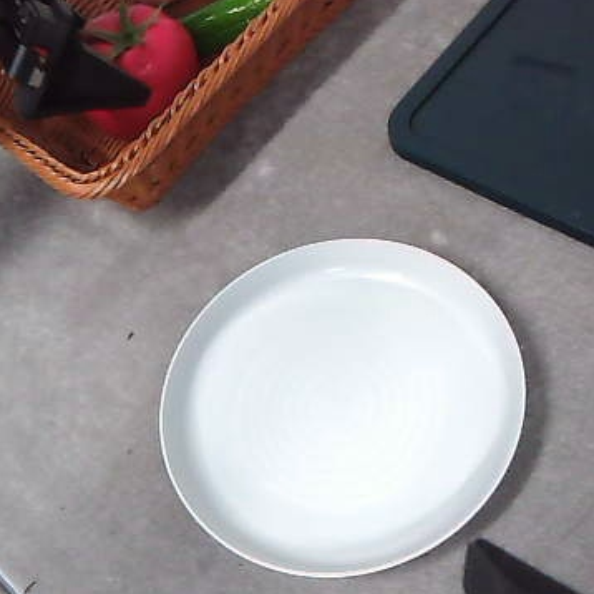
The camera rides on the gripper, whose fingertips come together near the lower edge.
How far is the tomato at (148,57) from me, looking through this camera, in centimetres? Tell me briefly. 46.1 cm, roughly.
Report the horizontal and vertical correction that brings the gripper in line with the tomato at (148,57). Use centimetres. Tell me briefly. Just 3.9 cm to the left and 9.4 cm up.
